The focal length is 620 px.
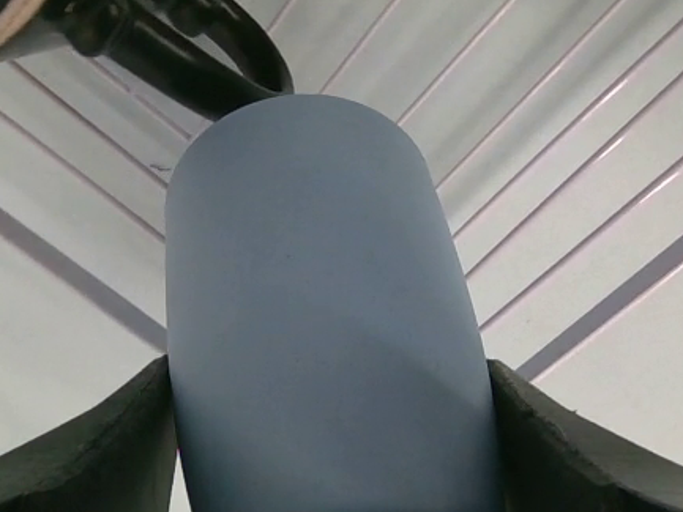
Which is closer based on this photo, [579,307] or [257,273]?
[257,273]

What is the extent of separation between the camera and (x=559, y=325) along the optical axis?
0.935 ft

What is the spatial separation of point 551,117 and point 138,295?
204mm

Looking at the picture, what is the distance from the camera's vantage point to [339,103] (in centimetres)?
14.2

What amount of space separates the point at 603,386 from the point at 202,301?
0.24 m

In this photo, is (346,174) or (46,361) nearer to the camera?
(346,174)

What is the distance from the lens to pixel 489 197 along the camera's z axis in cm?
26.5

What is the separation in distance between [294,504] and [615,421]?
25.8 centimetres

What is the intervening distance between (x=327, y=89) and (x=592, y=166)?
0.11 m

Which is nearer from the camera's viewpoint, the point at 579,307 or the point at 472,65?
the point at 472,65

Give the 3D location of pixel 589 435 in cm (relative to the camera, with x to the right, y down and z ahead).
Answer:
(3.8, 2.8, 9.3)

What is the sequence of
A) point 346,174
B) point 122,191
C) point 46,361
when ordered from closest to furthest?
point 346,174 → point 122,191 → point 46,361

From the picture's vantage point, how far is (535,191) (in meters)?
0.26

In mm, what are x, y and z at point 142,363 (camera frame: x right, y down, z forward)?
(-103, 56, 315)

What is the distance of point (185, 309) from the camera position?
0.12 meters

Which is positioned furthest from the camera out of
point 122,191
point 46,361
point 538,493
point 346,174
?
point 46,361

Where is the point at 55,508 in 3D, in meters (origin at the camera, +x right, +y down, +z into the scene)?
(-0.037, 0.032, 0.076)

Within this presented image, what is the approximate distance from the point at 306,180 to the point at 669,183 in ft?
0.64

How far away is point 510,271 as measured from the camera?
27.7 cm

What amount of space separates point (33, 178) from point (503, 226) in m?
0.21

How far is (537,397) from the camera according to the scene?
11.2 cm

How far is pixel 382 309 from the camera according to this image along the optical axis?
0.365 feet

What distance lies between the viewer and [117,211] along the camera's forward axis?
0.929ft
